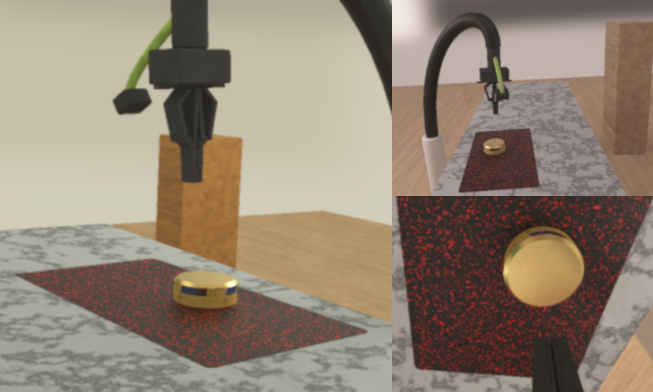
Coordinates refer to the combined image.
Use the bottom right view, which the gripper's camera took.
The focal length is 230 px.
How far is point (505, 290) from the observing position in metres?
0.294

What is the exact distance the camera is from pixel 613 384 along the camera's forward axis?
5.307 ft

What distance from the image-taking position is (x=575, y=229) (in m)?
0.257

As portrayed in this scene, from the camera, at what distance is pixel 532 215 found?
0.247m

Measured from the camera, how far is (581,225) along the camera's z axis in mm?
255

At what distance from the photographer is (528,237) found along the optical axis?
22.9 centimetres

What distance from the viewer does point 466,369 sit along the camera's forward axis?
36.5cm
